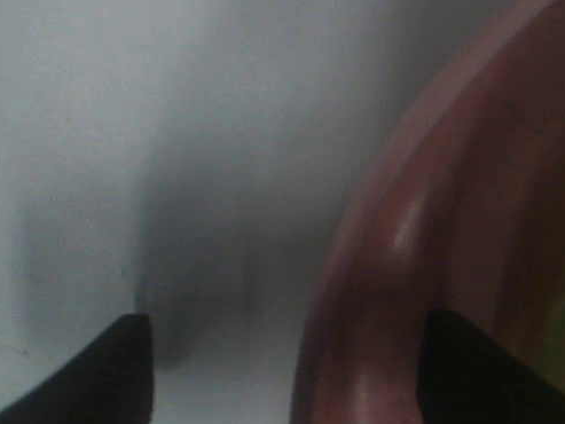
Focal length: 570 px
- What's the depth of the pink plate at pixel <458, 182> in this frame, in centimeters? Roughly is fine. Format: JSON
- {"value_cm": 10}
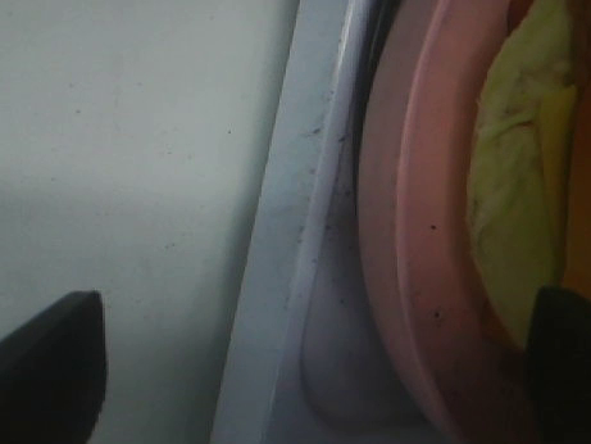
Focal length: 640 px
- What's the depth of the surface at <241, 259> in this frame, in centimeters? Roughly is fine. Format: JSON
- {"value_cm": 23}
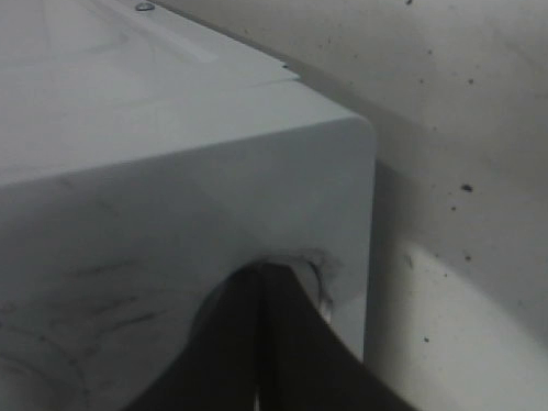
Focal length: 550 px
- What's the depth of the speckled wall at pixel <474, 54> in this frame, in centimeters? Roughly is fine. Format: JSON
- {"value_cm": 12}
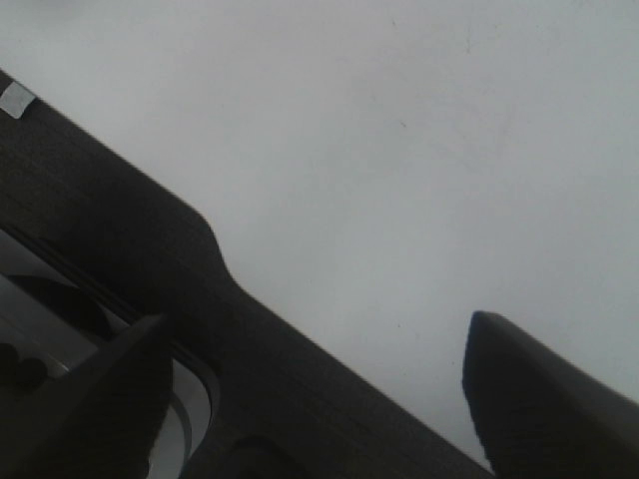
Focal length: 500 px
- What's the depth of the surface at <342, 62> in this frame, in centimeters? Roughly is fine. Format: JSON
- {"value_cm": 35}
